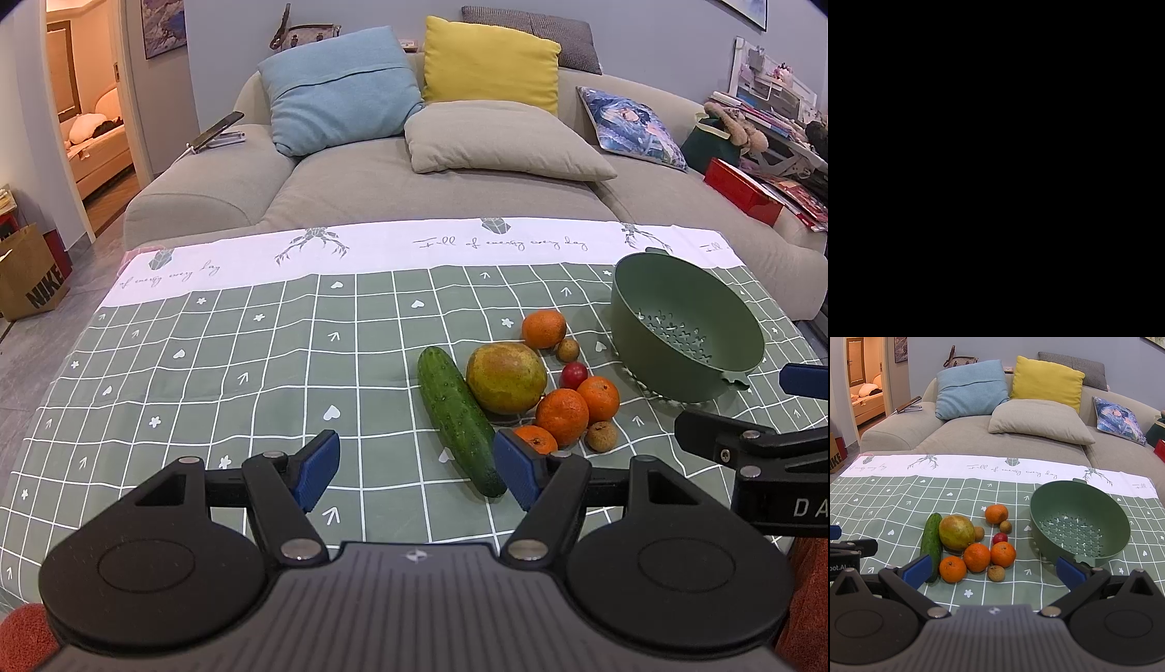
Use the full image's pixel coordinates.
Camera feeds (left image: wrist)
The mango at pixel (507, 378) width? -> 62 millimetres.
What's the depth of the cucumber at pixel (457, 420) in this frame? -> 290 millimetres.
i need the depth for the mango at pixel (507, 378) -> 294 millimetres.
